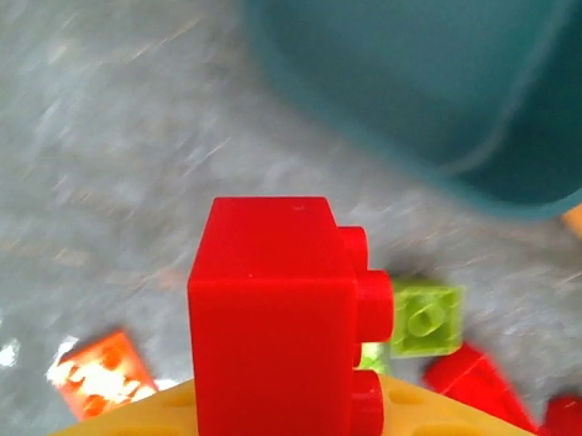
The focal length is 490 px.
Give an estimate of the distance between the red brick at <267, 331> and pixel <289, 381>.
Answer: 0.7 centimetres
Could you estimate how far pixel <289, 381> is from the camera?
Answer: 5.5 centimetres
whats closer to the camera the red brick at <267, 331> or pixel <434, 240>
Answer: the red brick at <267, 331>
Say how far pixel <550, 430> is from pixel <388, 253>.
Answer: 14.3 centimetres
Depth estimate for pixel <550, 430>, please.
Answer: 27.2 centimetres
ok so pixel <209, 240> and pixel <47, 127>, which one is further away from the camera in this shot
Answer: pixel <47, 127>
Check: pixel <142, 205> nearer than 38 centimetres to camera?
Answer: yes
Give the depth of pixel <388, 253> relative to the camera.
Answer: 24.3 centimetres
